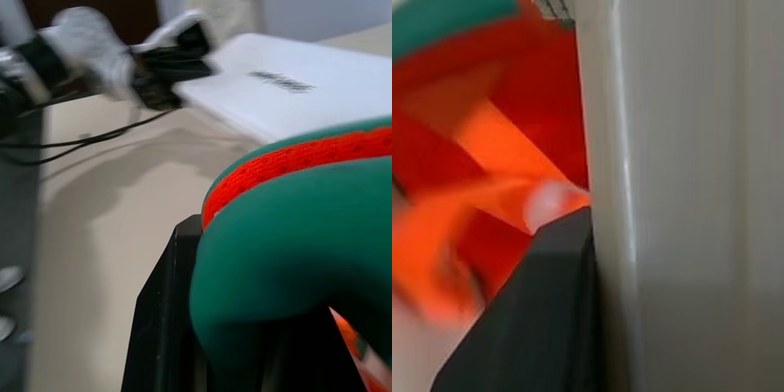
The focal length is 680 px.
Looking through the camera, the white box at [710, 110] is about 69 millimeters away.
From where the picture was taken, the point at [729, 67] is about 69 millimeters away.
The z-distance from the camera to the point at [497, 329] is 67 millimeters.
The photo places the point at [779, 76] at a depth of 68 millimeters.
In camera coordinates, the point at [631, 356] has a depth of 76 millimeters.
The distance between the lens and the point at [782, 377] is 74 millimeters.
